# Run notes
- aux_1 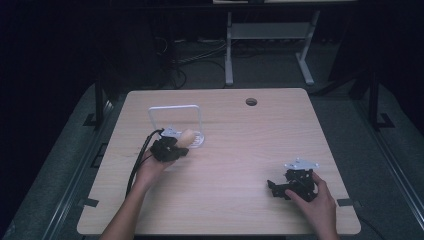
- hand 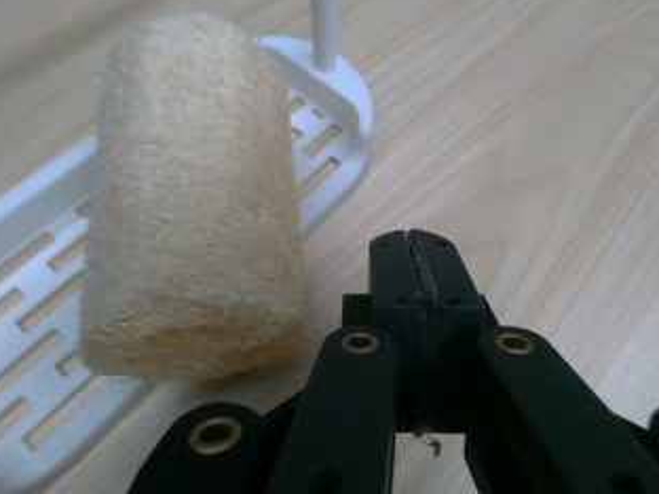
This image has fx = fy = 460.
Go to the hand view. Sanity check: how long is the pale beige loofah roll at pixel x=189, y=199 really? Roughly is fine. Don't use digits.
Nine centimetres
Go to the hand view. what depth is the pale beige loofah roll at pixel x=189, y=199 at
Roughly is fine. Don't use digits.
Nine centimetres
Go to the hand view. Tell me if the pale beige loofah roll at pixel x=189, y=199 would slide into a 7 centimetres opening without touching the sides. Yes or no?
Yes
